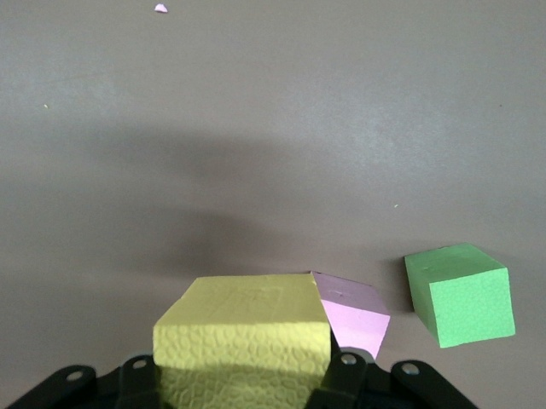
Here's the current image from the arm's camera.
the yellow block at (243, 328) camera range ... 11.4 cm
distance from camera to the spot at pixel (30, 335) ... 35.3 cm
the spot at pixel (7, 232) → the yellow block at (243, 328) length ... 33.8 cm
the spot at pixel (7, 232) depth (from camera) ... 33.0 cm
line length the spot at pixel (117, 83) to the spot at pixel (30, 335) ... 28.4 cm
